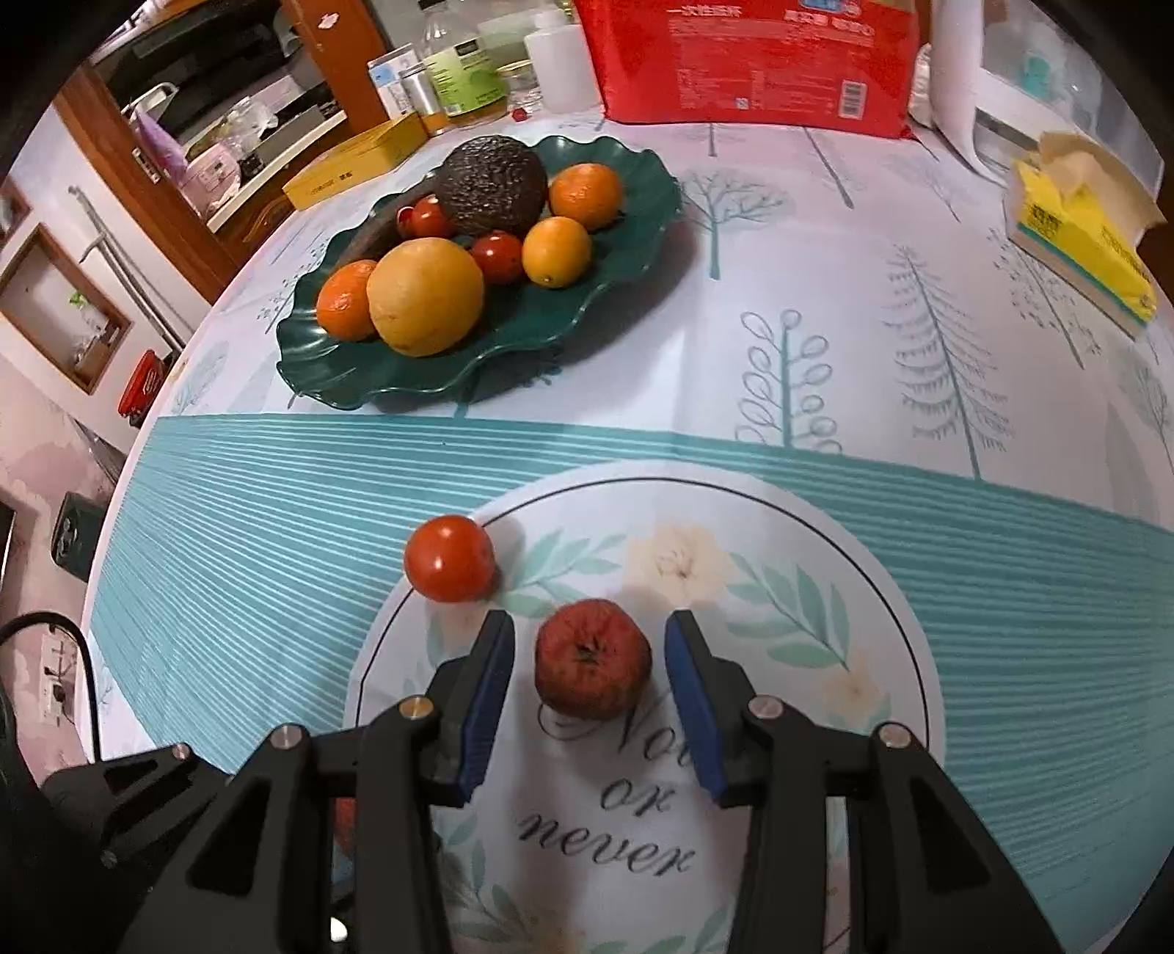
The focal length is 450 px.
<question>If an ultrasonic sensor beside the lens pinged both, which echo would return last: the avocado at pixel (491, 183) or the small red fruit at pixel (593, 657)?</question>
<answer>the avocado</answer>
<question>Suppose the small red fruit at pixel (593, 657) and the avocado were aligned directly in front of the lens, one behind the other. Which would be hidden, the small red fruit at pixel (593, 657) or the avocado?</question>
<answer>the avocado</answer>
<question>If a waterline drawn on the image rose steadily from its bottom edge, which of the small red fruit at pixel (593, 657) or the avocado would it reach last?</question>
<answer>the avocado</answer>
